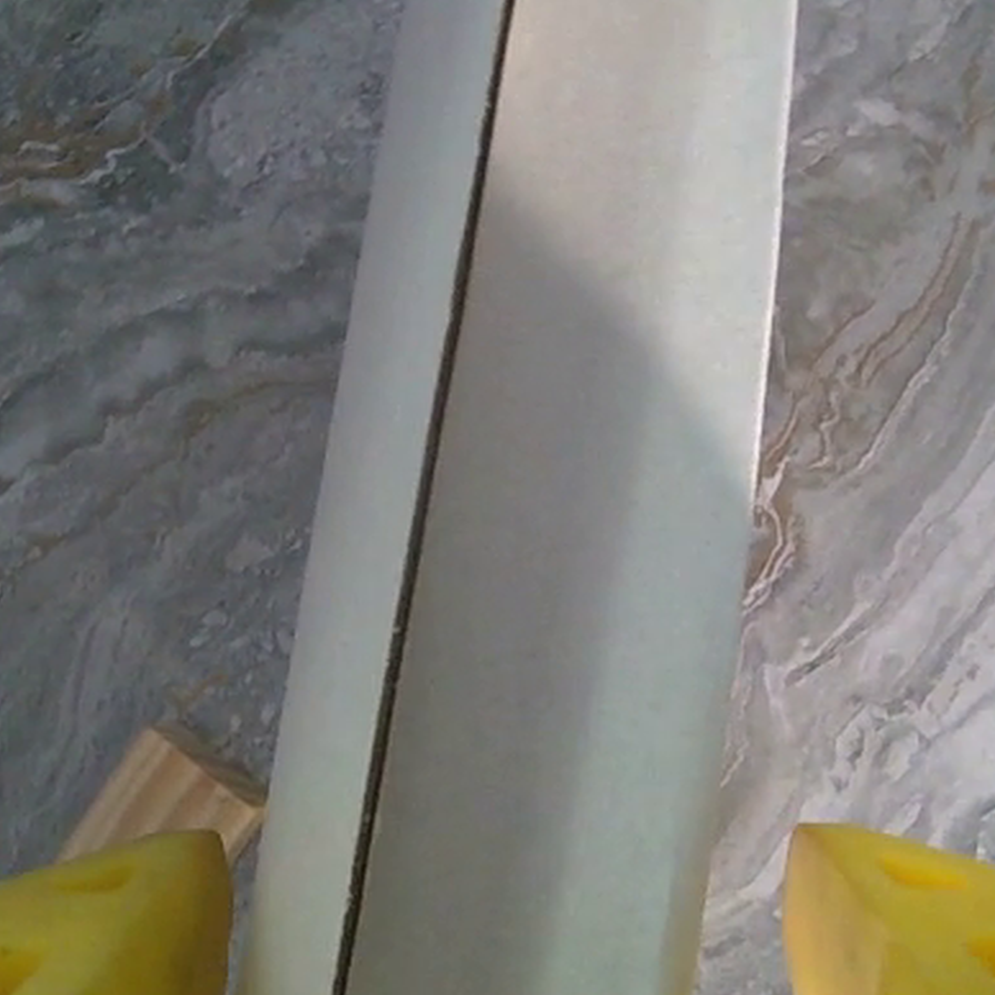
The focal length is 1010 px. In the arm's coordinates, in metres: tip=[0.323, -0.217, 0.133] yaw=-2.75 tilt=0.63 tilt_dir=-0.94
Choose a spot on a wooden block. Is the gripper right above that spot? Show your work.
Wooden block: at (170, 785)
Where the gripper would land: (501, 885)
Gap right in the image ≈ -0.086 m
Gap up in the image ≈ -0.004 m
Image right, in the arm's axes = (cos(yaw), sin(yaw)) = (cos(-2.75), sin(-2.75)) = (-0.924, -0.382)
Image up, in the arm's axes = (-sin(yaw), cos(yaw)) = (0.382, -0.924)
Move = gap right * image right + gap up * image up = -0.086 * (-0.924, -0.382) + (-0.004) * (0.382, -0.924) = (0.078, 0.037) m
Goal = tip + move = (0.323, -0.217) + (0.078, 0.037) = (0.401, -0.180) m
Length of the move = sqrt(0.078^2 + 0.037^2) = 0.086 m
Lined up (within 0.02 m)? 0.086 >= 0.02, so no
